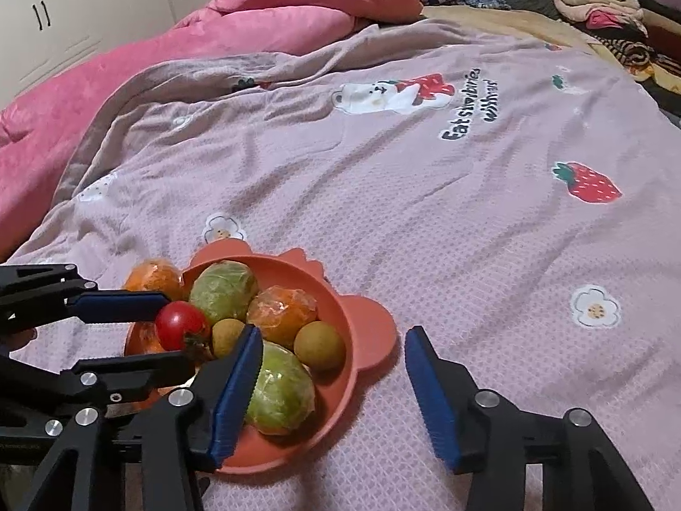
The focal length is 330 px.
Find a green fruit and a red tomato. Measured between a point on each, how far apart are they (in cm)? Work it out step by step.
Green fruit: pixel (320, 348), depth ≈ 16.3 cm
Red tomato: pixel (178, 320), depth ≈ 15.1 cm
Gap in the image plane ≈ 7.2 cm
Depth gap = 16.3 − 15.1 = 1.2 cm
Straight-line distance = √(gap in the image plane² + depth gap²) = √(7.2² + 1.2²) = 7.3 cm
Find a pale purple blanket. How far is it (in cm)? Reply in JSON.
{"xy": [495, 188], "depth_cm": 24.1}
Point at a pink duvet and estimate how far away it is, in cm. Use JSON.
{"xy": [302, 4], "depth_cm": 67.1}
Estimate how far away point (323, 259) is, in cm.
22.4
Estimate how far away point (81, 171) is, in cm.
34.5
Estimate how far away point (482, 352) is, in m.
0.155
